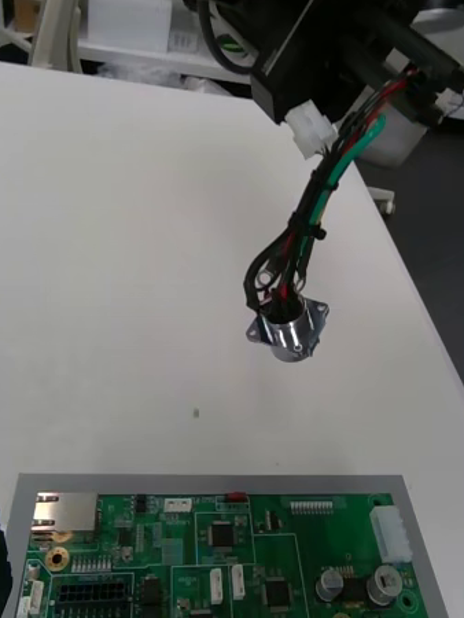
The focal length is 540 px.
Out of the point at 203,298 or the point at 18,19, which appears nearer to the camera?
the point at 203,298

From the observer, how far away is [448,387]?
0.553 metres

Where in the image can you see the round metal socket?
(288,328)

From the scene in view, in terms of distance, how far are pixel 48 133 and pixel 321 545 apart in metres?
0.698

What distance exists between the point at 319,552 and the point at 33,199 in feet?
1.789

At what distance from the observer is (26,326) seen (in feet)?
1.696

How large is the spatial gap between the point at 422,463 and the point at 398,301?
218mm

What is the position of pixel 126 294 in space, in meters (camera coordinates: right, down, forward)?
(-0.109, -0.016, 0.568)

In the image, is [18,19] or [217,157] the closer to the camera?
[217,157]

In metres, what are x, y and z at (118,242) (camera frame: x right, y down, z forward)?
(-0.130, -0.077, 0.625)

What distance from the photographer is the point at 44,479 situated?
0.253 metres

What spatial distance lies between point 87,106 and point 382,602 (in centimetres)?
81.6

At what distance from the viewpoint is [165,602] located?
0.226m

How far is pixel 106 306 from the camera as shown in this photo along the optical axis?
551mm

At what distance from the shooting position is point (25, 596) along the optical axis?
8.51 inches

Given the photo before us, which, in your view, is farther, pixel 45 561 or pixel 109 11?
pixel 109 11

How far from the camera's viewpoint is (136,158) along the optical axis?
0.763 meters

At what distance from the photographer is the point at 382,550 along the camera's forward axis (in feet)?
0.832
